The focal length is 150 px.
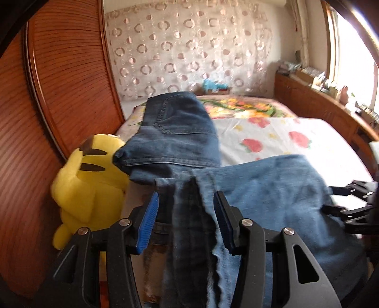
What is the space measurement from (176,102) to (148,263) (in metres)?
0.30

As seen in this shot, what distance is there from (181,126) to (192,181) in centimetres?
14.7

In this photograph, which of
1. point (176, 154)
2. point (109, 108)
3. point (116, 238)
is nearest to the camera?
point (116, 238)

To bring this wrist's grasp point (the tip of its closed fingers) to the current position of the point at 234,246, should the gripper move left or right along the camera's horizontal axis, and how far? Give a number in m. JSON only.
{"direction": "right", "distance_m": 0.025}

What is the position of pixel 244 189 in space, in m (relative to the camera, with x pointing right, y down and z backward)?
(0.067, 0.035, -0.157)

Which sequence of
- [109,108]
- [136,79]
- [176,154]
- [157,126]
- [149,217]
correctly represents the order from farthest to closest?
[136,79], [109,108], [157,126], [176,154], [149,217]

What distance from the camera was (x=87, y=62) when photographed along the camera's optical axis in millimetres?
554

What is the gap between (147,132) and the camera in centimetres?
25.4

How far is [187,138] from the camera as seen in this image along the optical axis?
0.23 m

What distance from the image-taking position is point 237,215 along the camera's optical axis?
0.08 meters

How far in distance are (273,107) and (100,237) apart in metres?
1.43

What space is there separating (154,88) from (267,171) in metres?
1.89

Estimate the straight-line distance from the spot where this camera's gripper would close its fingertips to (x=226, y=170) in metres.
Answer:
0.06

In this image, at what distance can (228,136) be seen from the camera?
0.31m

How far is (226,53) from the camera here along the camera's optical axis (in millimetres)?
1435

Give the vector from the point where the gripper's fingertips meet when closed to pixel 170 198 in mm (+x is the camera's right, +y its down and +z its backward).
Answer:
(-15, 4, -11)

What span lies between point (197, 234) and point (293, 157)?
0.664 ft

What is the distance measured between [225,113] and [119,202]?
34.17 inches

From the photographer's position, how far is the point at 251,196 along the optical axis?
0.513 ft

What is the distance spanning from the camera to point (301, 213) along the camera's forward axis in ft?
0.45

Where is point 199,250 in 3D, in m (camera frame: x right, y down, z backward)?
(0.012, 0.079, -0.110)

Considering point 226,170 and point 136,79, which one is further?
point 136,79

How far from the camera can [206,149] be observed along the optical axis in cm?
21.3

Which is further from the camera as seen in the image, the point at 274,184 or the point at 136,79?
the point at 136,79

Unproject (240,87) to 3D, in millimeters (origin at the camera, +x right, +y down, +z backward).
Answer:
(736, -974, -1711)

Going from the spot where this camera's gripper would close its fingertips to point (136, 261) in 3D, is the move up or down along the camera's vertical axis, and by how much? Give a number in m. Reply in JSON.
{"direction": "down", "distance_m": 0.089}

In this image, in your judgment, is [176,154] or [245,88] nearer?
[176,154]
